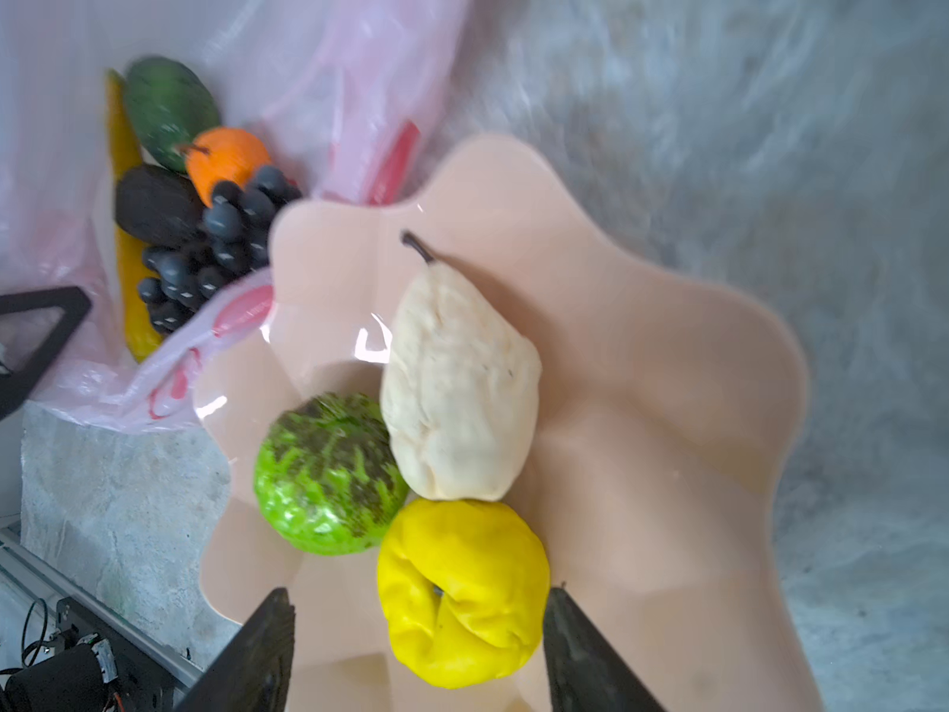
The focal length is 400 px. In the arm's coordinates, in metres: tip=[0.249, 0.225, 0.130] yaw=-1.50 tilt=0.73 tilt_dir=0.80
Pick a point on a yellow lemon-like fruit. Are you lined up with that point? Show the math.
Yellow lemon-like fruit: at (464, 592)
Spot straight below the gripper: (497, 535)
Gap right in the image ≈ -0.008 m
Gap up in the image ≈ -0.016 m
Image right, in the arm's axes = (cos(yaw), sin(yaw)) = (cos(-1.50), sin(-1.50)) = (0.071, -0.997)
Image up, in the arm's axes = (-sin(yaw), cos(yaw)) = (0.997, 0.071)
Move = gap right × image right + gap up × image up = -0.008 × (0.071, -0.997) + (-0.016) × (0.997, 0.071) = (-0.017, 0.007) m
New position = tip + move = (0.249, 0.225) + (-0.017, 0.007) = (0.232, 0.232) m
Distance to move = √((-0.017)² + 0.007²) = 0.018 m
Lined up (within 0.02 m)? 0.018 < 0.02, so yes
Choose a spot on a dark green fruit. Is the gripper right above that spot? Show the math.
Dark green fruit: at (168, 111)
Spot straight below the gripper: (497, 535)
Gap right in the image ≈ -0.225 m
Gap up in the image ≈ 0.232 m
Image right, in the arm's axes = (cos(yaw), sin(yaw)) = (cos(-1.50), sin(-1.50)) = (0.071, -0.997)
Image up, in the arm's axes = (-sin(yaw), cos(yaw)) = (0.997, 0.071)
Move = gap right × image right + gap up × image up = -0.225 × (0.071, -0.997) + 0.232 × (0.997, 0.071) = (0.215, 0.241) m
New position = tip + move = (0.249, 0.225) + (0.215, 0.241) = (0.464, 0.466) m
Distance to move = √(0.215² + 0.241²) = 0.323 m
Lined up (within 0.02 m)? 0.323 ≥ 0.02, so no
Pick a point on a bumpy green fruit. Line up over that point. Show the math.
Bumpy green fruit: at (328, 475)
Spot straight below the gripper: (497, 535)
Gap right in the image ≈ -0.065 m
Gap up in the image ≈ 0.019 m
Image right, in the arm's axes = (cos(yaw), sin(yaw)) = (cos(-1.50), sin(-1.50)) = (0.071, -0.997)
Image up, in the arm's axes = (-sin(yaw), cos(yaw)) = (0.997, 0.071)
Move = gap right × image right + gap up × image up = -0.065 × (0.071, -0.997) + 0.019 × (0.997, 0.071) = (0.014, 0.066) m
New position = tip + move = (0.249, 0.225) + (0.014, 0.066) = (0.263, 0.291) m
Distance to move = √(0.014² + 0.066²) = 0.067 m
Lined up before the move (within 0.02 m)? 0.067 ≥ 0.02, so no
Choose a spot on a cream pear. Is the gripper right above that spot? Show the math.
Cream pear: at (458, 401)
Spot straight below the gripper: (497, 535)
Gap right in the image ≈ -0.010 m
Gap up in the image ≈ 0.046 m
Image right, in the arm's axes = (cos(yaw), sin(yaw)) = (cos(-1.50), sin(-1.50)) = (0.071, -0.997)
Image up, in the arm's axes = (-sin(yaw), cos(yaw)) = (0.997, 0.071)
Move = gap right × image right + gap up × image up = -0.010 × (0.071, -0.997) + 0.046 × (0.997, 0.071) = (0.045, 0.013) m
New position = tip + move = (0.249, 0.225) + (0.045, 0.013) = (0.294, 0.238) m
Distance to move = √(0.045² + 0.013²) = 0.047 m
Lined up (within 0.02 m)? 0.047 ≥ 0.02, so no
